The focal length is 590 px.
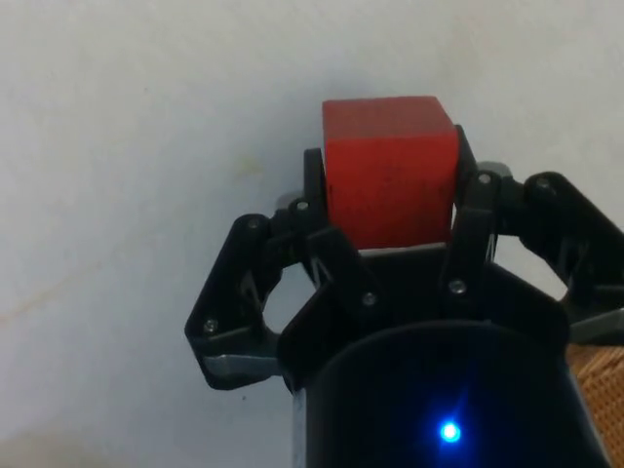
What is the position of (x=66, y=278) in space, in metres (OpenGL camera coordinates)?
(-0.159, -0.022, -0.385)

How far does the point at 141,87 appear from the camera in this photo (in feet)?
1.092

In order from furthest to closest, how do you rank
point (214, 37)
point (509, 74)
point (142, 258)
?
point (142, 258) → point (509, 74) → point (214, 37)

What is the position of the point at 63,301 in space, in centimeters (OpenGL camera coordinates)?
(-16.4, -3.7, -39.3)

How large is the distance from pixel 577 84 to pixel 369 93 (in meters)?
0.125

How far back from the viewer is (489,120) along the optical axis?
1.185 feet

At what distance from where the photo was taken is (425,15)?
329 millimetres

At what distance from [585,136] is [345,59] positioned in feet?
0.523

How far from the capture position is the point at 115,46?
322 mm

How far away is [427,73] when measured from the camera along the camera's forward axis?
1.130 feet

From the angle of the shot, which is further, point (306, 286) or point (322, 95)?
point (306, 286)

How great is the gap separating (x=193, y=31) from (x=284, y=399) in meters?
0.270

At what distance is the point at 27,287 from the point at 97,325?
50mm

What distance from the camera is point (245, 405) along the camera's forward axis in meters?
0.451

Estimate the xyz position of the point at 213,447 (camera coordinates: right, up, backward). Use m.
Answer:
(-0.079, -0.159, -0.468)

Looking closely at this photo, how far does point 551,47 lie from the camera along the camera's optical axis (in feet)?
1.128

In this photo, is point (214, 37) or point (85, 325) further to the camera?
point (85, 325)

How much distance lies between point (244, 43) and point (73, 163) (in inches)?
4.82

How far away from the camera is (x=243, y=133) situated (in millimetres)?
351

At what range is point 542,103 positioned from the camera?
35.9 cm

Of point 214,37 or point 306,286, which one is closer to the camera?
point 214,37

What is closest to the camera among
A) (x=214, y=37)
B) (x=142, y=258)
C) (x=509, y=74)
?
(x=214, y=37)

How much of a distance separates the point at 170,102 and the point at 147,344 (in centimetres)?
17.3
